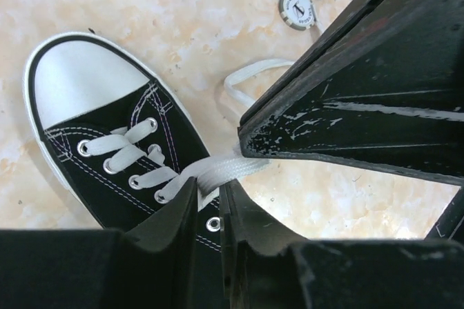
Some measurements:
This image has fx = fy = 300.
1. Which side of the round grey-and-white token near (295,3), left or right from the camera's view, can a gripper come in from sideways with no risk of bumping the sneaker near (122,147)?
right
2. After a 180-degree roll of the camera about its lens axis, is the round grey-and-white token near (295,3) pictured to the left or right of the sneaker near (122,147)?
left
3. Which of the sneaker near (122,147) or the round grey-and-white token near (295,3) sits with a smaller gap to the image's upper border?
the round grey-and-white token
